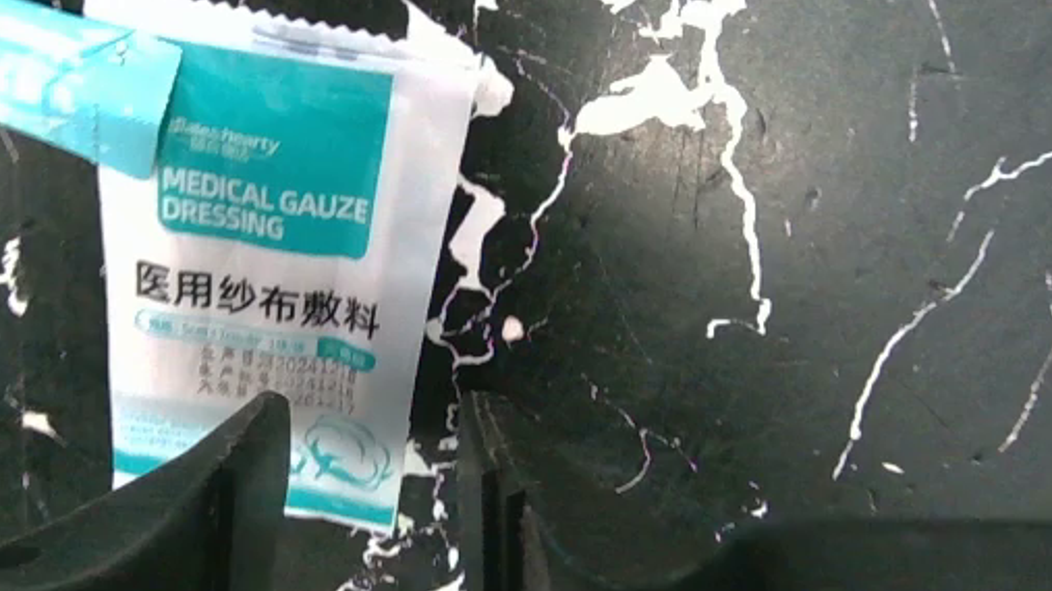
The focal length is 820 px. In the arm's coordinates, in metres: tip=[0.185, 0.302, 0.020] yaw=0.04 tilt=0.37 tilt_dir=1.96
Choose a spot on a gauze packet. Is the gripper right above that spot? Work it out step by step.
Gauze packet: pixel (260, 274)
Where the gripper would land: (376, 388)
Error right in the image ≈ -0.020 m
Error up in the image ≈ 0.024 m
Image right, in the arm's axes = (cos(yaw), sin(yaw)) = (cos(0.04), sin(0.04)) = (0.999, 0.040)
Image up, in the arm's axes = (-sin(yaw), cos(yaw)) = (-0.040, 0.999)
Move = error right × image right + error up × image up = -0.020 × (0.999, 0.040) + 0.024 × (-0.040, 0.999) = (-0.021, 0.023) m
New position = tip + move = (0.185, 0.302) + (-0.021, 0.023) = (0.164, 0.325) m
Distance to move = √((-0.021)² + 0.023²) = 0.031 m
Lined up (within 0.02 m)? 0.031 ≥ 0.02, so no
